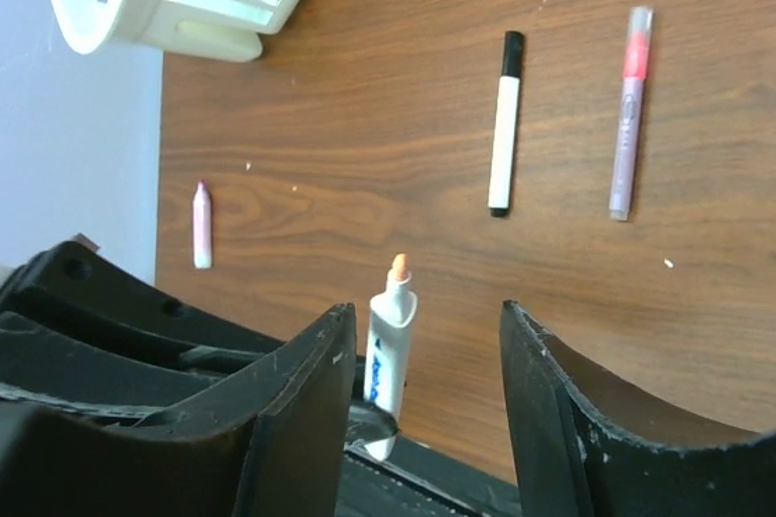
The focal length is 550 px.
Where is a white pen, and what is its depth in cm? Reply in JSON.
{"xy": [513, 42], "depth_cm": 35.9}
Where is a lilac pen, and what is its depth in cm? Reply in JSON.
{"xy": [640, 14], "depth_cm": 30.4}
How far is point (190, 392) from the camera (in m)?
0.167
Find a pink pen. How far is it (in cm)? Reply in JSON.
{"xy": [201, 199], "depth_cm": 62.7}
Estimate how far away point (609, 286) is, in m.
0.326
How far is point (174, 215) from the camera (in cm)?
69.7
